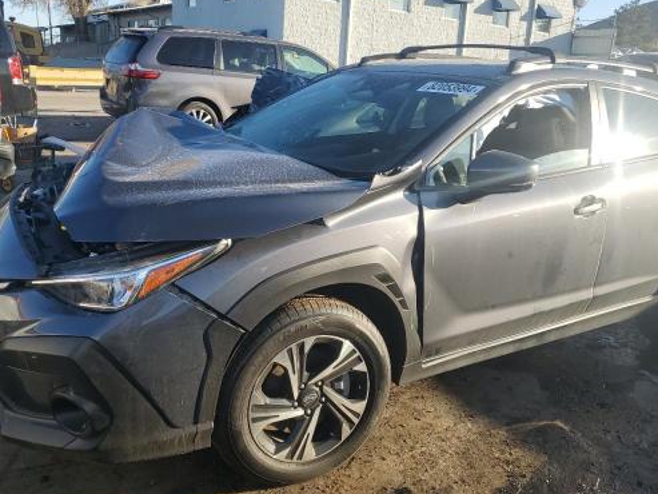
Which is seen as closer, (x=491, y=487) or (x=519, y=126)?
(x=491, y=487)

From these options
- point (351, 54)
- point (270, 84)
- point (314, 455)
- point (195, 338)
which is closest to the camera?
point (195, 338)

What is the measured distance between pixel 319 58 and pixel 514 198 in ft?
28.7

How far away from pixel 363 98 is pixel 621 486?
2.27 meters

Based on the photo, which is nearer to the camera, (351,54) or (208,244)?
(208,244)

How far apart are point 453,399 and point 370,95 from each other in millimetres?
1688

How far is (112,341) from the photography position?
2.20 meters

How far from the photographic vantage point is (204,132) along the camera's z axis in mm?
3477

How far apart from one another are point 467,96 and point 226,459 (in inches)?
77.5

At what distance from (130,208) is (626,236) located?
259cm

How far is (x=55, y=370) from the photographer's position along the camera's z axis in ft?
7.32

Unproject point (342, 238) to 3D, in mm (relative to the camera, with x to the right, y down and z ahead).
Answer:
(51, -33, 2598)

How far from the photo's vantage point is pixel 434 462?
9.93ft

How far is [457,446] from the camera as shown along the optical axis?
316 cm

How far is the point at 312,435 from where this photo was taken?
277 centimetres

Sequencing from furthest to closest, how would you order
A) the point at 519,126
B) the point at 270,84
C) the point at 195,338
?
the point at 270,84
the point at 519,126
the point at 195,338

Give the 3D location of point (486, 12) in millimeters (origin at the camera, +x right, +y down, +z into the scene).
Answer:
(6225, -9240, 26999)

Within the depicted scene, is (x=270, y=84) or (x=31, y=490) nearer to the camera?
(x=31, y=490)

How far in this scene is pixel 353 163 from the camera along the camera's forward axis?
306 cm

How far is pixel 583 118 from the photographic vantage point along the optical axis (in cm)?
352

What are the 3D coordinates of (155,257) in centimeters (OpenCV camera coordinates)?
(-59, 3, 231)

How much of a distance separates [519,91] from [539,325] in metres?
1.16

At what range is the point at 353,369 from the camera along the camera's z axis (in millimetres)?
2746
